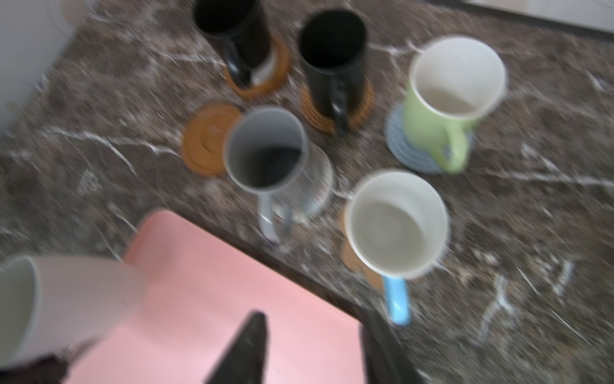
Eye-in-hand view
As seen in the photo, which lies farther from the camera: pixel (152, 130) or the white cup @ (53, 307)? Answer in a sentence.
Depth comparison of pixel (152, 130) and the white cup @ (53, 307): the farther is pixel (152, 130).
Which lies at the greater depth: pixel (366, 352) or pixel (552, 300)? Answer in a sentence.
From the camera's viewpoint, the farther of pixel (366, 352) and pixel (552, 300) is pixel (552, 300).
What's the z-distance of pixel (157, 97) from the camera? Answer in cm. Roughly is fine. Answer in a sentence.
The scene depth at pixel (157, 97) is 43cm.
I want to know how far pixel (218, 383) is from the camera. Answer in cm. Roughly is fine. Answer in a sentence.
The distance between the camera and pixel (218, 383) comes out to 6cm.
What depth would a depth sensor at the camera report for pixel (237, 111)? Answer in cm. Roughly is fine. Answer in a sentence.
From the lens, pixel (237, 111) is about 38cm away.
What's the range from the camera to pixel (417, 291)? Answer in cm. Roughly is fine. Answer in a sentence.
The range from the camera to pixel (417, 291) is 29cm.
